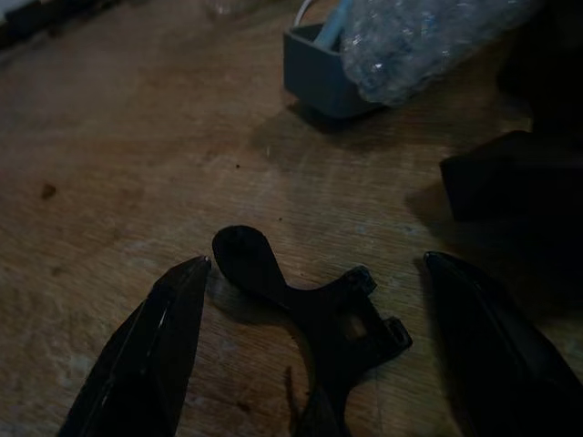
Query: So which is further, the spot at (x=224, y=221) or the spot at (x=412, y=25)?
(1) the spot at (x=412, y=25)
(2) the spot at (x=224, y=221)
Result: (2)
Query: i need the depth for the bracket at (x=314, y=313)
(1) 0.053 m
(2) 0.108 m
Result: (2)
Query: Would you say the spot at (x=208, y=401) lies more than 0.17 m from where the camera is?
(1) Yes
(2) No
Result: (2)
